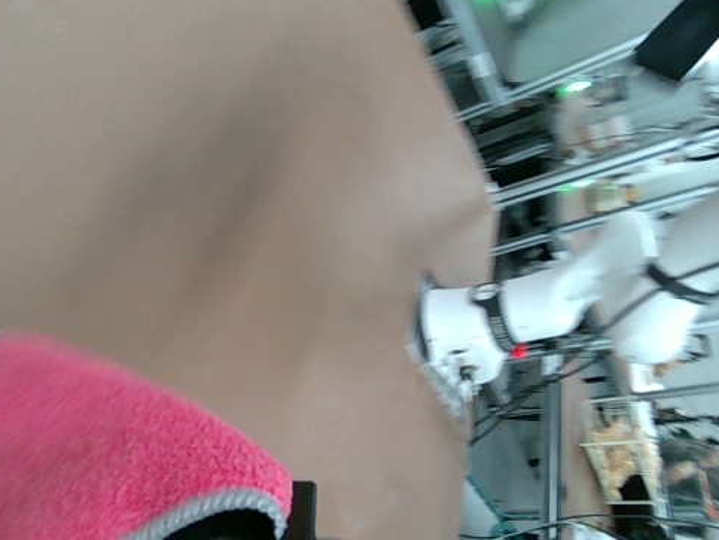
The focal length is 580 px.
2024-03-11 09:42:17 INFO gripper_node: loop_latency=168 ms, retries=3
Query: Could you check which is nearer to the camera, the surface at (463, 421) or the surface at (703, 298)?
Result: the surface at (703, 298)
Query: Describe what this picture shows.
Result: A fuzzy cloth is close to the camera in front of a plain tan surface, with a white robot arm, metal frames and cables in a cluttered workspace on the right.
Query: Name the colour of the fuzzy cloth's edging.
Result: Grey
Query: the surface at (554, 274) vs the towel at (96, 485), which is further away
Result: the surface at (554, 274)
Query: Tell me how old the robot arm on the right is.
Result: Can't tell from the photo
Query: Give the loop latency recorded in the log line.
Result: 168 ms
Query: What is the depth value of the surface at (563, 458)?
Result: around 168.5cm
